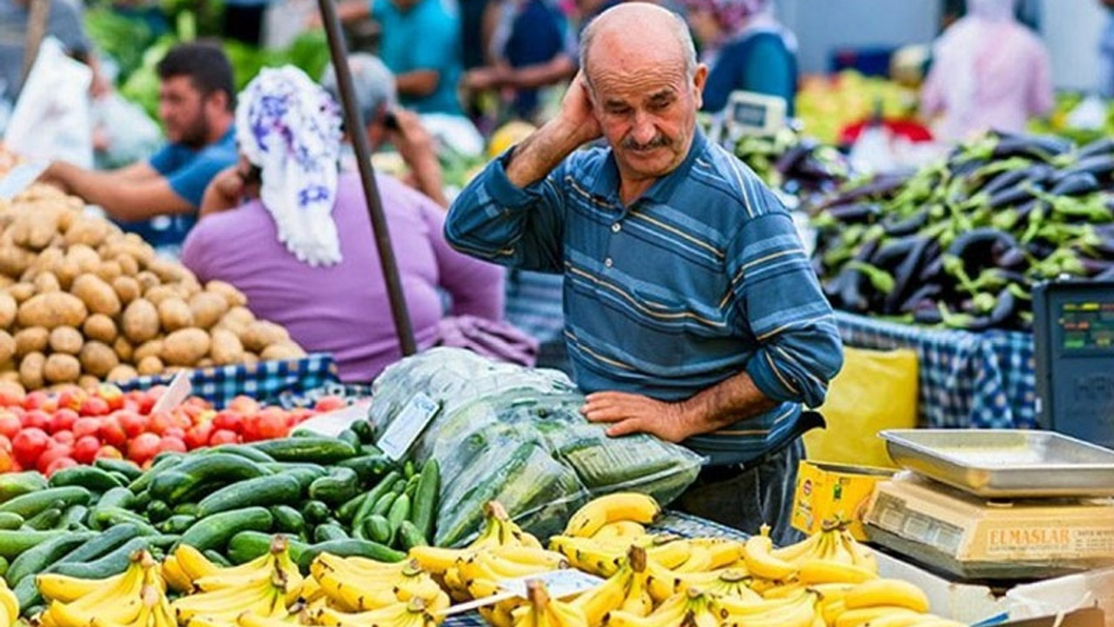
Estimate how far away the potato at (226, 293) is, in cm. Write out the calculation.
Endpoints: (209, 281), (246, 304)
Real size ≈ 14.1 cm
Size in pixels = √((246 - 209)² + (304 - 281)²) = 44 px
Focal length ≈ 3400 px
Distance from the camera = focal length · real size / size in pixels = 3400 · 14.1 / 44 = 1089.5 cm
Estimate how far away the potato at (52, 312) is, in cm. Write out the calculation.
Endpoints: (16, 314), (87, 311)
Real size ≈ 21.6 cm
Size in pixels = √((87 - 16)² + (314 - 311)²) = 71 px
Distance from the camera = focal length · real size / size in pixels = 3400 · 21.6 / 71 = 1034.4 cm
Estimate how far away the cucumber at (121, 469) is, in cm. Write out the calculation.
Endpoints: (97, 458), (139, 476)
Real size ≈ 10.4 cm
Size in pixels = √((139 - 97)² + (476 - 458)²) = 46 px
Distance from the camera = focal length · real size / size in pixels = 3400 · 10.4 / 46 = 768.7 cm
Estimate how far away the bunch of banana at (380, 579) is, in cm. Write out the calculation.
Endpoints: (313, 580), (441, 589)
Real size ≈ 22.0 cm
Size in pixels = √((441 - 313)² + (589 - 580)²) = 128 px
Distance from the camera = focal length · real size / size in pixels = 3400 · 22.0 / 128 = 584.4 cm
